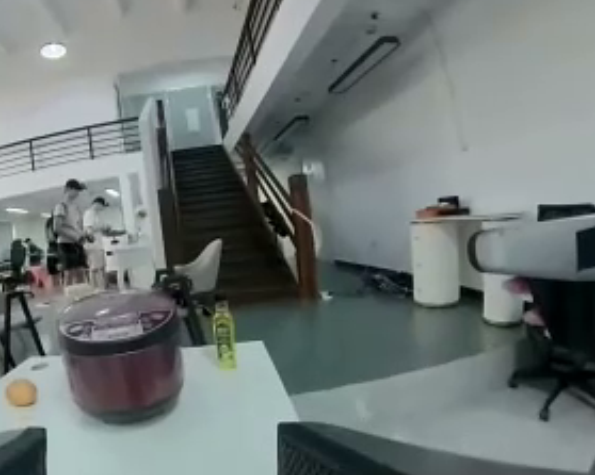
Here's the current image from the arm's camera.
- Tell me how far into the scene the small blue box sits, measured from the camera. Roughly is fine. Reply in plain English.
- There isn't a small blue box in this view.
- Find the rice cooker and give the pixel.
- (120, 354)
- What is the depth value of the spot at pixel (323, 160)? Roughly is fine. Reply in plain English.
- Approximately 5.5 m.
